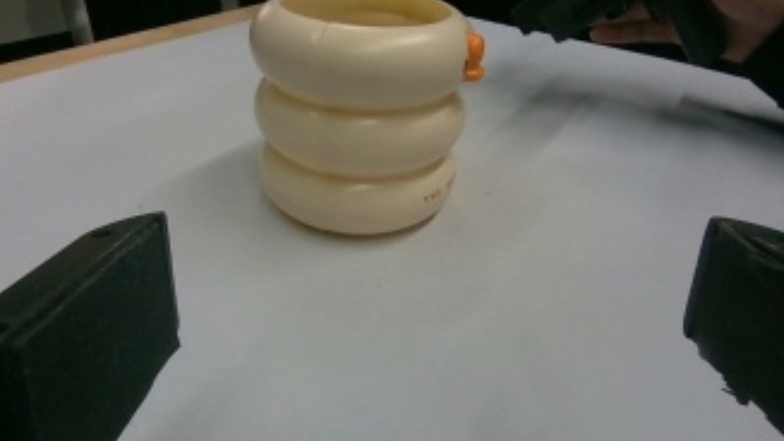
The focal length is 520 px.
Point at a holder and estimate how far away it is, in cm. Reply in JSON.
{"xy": [358, 106], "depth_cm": 21.4}
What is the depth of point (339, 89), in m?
0.210
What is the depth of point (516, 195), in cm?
30.3
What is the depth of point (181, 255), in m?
0.240
